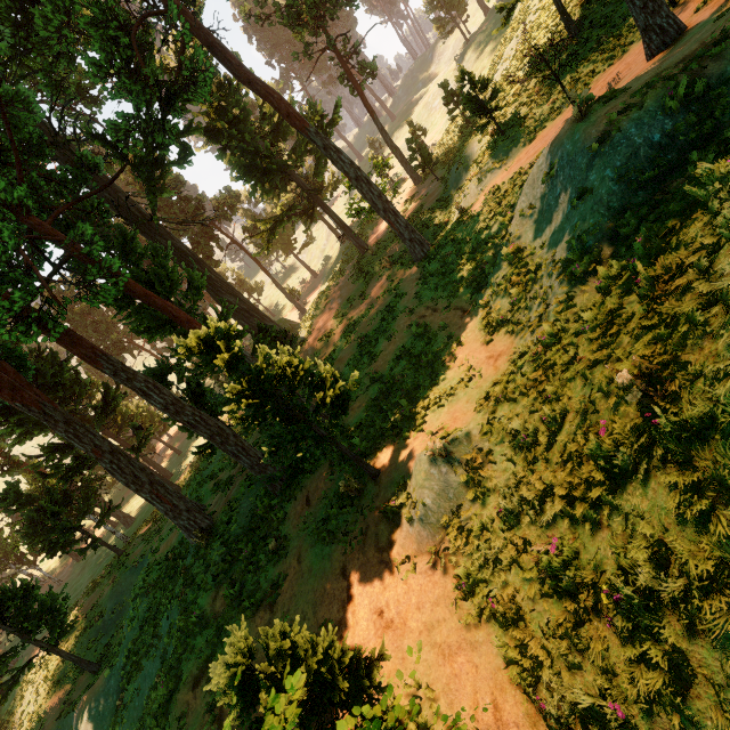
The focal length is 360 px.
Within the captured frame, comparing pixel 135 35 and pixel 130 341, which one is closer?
pixel 135 35

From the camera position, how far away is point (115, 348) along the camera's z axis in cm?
4647

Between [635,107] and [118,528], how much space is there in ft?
163

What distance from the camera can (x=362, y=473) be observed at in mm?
11031

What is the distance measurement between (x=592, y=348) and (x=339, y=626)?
7.63 m

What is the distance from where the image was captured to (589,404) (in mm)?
5734

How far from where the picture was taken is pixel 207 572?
12680 millimetres

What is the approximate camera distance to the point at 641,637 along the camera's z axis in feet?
12.7

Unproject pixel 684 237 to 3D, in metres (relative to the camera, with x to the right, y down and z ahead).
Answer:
(4.40, -1.75, 5.02)

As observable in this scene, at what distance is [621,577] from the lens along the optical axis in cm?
412

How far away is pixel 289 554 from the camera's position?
35.5 ft

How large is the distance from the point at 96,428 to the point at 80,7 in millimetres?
23789

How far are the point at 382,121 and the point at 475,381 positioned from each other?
265 ft

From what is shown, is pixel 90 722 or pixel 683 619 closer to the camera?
pixel 683 619

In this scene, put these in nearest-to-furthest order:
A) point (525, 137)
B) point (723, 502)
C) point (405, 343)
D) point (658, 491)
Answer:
1. point (723, 502)
2. point (658, 491)
3. point (405, 343)
4. point (525, 137)

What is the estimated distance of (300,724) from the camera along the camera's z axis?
4711 millimetres

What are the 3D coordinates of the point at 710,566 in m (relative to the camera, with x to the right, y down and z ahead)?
(2.99, 1.75, 3.17)

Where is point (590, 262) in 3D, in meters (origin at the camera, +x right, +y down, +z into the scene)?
(4.70, -2.13, 7.62)

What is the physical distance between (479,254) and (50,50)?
23.4 metres

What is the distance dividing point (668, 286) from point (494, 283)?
7315mm

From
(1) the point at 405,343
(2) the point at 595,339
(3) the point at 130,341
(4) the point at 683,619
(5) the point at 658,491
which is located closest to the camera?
(4) the point at 683,619

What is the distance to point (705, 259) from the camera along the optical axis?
163 inches

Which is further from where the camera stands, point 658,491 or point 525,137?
point 525,137
